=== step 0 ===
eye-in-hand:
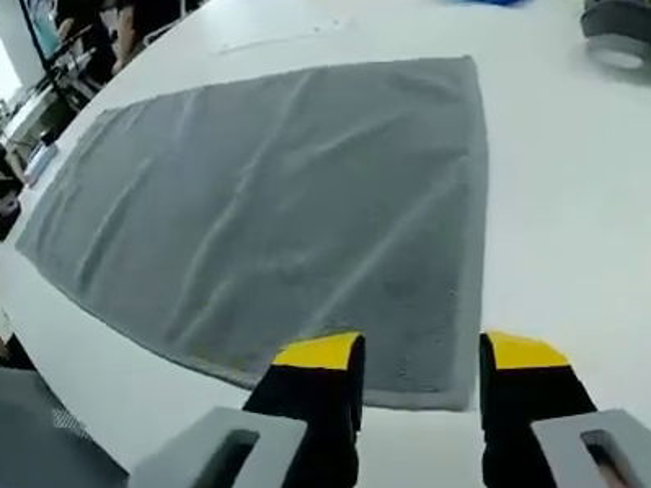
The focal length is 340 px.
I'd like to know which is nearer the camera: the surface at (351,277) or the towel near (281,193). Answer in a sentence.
Of the two, the surface at (351,277) and the towel near (281,193), the one nearest the camera is the surface at (351,277).
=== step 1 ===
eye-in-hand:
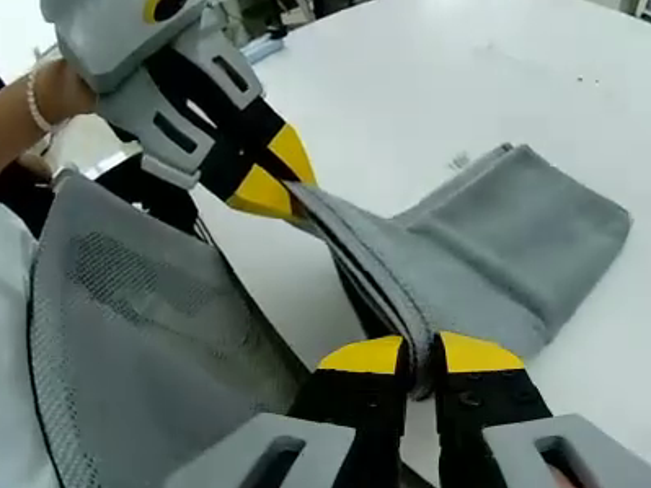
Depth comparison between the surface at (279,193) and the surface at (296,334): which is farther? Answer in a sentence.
Comparing how far the surface at (279,193) and the surface at (296,334) are from the camera, the farther is the surface at (296,334).
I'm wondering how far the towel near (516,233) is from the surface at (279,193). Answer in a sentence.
The vector from the surface at (279,193) to the towel near (516,233) has a length of 22.8 cm.
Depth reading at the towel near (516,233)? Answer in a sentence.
The towel near (516,233) has a depth from the camera of 28.7 cm.
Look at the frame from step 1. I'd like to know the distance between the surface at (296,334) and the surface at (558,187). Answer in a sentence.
Measured in 3D, the distance from the surface at (296,334) to the surface at (558,187) is 30.4 cm.
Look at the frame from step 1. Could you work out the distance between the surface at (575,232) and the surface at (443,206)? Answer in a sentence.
The surface at (575,232) and the surface at (443,206) are 13.6 cm apart.
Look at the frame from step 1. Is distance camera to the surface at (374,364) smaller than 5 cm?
no
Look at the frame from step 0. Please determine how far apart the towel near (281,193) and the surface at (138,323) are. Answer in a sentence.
The distance from the towel near (281,193) to the surface at (138,323) is 16.4 cm.
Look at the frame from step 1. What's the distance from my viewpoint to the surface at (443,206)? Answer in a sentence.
The camera sees the surface at (443,206) at a depth of 32.5 cm.
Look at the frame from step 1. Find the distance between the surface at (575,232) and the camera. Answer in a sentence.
The surface at (575,232) sits 26.7 cm from the camera.
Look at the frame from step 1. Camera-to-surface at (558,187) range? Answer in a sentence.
The surface at (558,187) lies at roughly 29.8 cm from the camera.
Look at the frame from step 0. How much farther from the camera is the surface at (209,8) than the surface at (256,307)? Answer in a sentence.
The difference in camera distance, the surface at (209,8) minus the surface at (256,307), is 65.4 cm.
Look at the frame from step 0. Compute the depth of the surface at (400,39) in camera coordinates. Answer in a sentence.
The camera is separated from the surface at (400,39) by 37.3 cm.
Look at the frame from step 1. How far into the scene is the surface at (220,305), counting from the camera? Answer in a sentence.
The distance between the lens and the surface at (220,305) is 32.7 cm.
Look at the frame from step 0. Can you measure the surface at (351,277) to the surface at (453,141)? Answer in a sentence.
The 3D distance between the surface at (351,277) and the surface at (453,141) comes to 13.5 cm.
